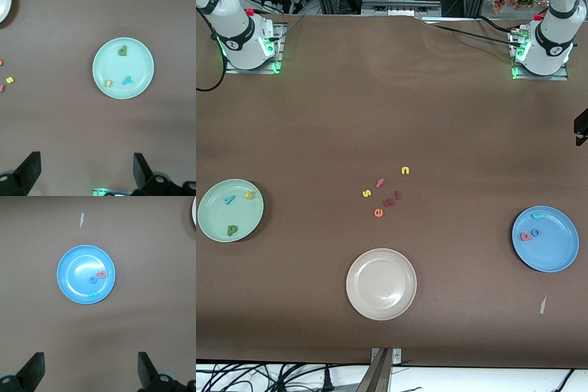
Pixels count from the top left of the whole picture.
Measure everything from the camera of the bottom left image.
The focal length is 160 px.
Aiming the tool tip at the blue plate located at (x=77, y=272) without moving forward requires 7.5 centimeters to the left and 11.0 centimeters up.
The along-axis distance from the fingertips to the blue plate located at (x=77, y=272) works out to 39.7 centimeters.
